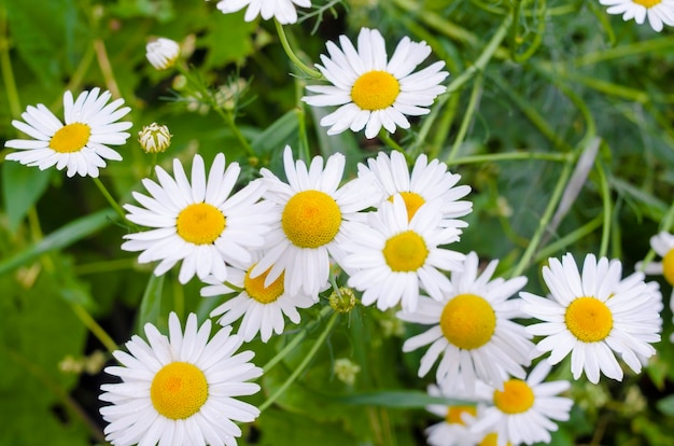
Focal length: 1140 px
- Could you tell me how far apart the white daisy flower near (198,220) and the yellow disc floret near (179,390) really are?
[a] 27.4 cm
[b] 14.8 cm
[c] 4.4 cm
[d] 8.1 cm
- [c]
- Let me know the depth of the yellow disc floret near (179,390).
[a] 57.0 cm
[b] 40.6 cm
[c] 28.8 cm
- [c]
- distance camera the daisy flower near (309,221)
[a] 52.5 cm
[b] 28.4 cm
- [b]
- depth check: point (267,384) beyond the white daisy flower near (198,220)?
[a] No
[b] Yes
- [b]
